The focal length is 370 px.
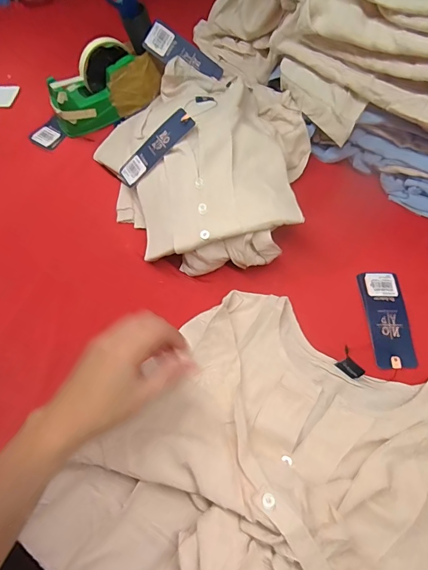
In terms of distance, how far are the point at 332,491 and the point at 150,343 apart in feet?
0.730

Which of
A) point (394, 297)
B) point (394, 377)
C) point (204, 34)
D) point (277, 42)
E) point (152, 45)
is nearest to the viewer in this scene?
point (394, 377)

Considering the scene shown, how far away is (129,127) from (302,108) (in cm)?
25.4

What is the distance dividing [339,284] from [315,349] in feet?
0.304

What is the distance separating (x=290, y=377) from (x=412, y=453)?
135 mm

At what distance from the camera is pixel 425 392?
39.5 cm

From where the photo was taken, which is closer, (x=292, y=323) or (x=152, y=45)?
(x=292, y=323)

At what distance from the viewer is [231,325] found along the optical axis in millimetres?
435

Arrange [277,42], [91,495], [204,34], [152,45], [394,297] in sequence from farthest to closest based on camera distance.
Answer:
1. [204,34]
2. [152,45]
3. [277,42]
4. [394,297]
5. [91,495]

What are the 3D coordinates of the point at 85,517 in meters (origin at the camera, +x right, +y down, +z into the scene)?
(-0.124, 0.224, 0.360)

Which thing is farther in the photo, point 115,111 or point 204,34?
point 204,34

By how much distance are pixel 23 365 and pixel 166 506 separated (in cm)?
22.6

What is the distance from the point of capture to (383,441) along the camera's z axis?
373mm

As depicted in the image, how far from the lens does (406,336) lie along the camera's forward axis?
42.6 centimetres

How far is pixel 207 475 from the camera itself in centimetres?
34.7

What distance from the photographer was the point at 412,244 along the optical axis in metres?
0.482

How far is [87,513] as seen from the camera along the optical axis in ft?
1.187

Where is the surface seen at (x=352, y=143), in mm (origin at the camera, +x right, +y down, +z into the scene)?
(192, -195, 516)

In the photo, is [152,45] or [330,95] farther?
[152,45]

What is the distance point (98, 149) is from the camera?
57.7 centimetres

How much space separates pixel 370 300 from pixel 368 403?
12.2cm

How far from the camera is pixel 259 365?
0.421 m

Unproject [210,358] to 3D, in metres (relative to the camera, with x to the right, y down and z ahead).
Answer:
(-0.004, 0.082, 0.417)
